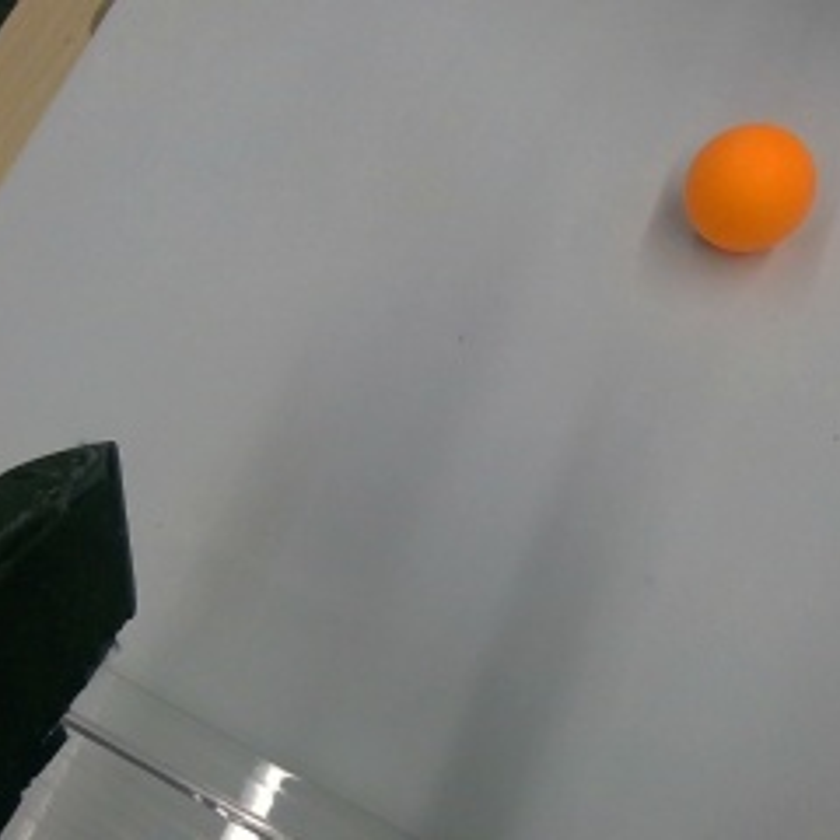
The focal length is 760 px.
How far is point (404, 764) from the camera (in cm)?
23.2
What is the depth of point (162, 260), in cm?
32.1
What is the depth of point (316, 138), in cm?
32.6
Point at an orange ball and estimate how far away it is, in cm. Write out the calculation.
Position in the image: (750, 183)
Edges: (684, 189), (817, 189)
Size in pixels = 817 - 684 = 133 px
Real size ≈ 4.0 cm
Depth = focal length × real size / size in pixels = 760 × 4.0 / 133 = 22.9 cm
